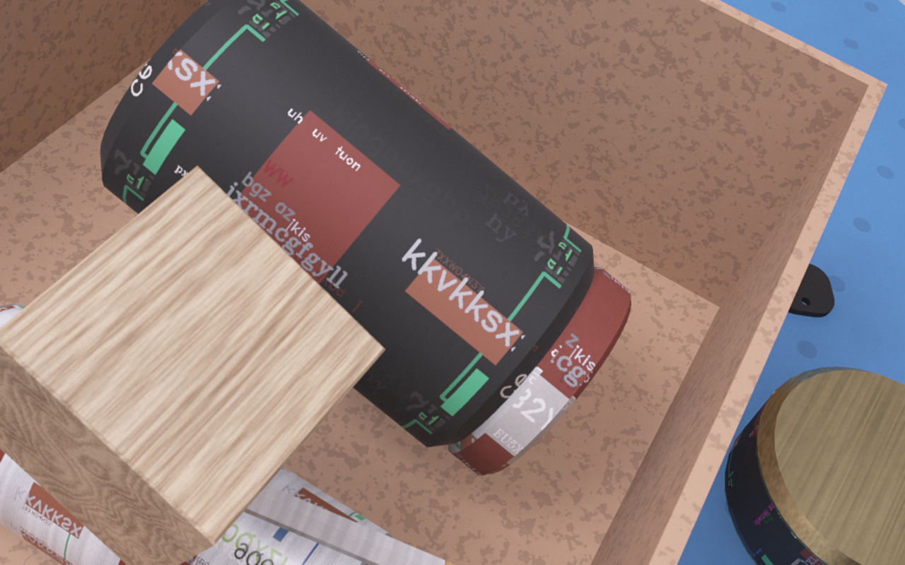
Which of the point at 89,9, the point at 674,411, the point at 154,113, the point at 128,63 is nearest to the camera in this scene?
the point at 154,113

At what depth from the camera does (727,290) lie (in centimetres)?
41.2

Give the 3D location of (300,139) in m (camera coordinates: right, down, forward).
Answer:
(-0.041, -0.039, 0.290)

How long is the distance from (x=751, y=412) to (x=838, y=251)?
0.103 metres

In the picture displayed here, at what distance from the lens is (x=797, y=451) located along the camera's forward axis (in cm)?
34.4

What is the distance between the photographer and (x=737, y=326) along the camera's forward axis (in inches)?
12.17

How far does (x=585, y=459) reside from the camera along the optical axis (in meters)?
0.364

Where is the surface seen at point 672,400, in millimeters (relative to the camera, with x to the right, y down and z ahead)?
(80, 43, 387)

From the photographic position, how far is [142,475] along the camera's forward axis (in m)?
0.209

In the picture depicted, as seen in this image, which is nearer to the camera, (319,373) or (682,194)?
(319,373)

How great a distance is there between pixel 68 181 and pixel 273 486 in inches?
6.77

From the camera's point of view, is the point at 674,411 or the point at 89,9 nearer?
the point at 674,411

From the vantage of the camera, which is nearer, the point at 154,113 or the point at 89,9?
the point at 154,113

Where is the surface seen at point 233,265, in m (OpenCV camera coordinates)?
(-0.048, -0.004, 0.234)

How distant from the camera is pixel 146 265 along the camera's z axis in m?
0.224

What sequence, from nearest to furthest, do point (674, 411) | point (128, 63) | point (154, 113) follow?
point (154, 113) < point (674, 411) < point (128, 63)

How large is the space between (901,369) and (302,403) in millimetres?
286

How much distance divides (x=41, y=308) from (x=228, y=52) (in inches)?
4.14

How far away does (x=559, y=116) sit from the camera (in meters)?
0.397

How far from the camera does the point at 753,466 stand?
1.140ft

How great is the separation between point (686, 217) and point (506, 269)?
0.126 meters

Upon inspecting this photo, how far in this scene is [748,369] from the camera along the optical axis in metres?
0.250

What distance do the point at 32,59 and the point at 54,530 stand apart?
0.580ft
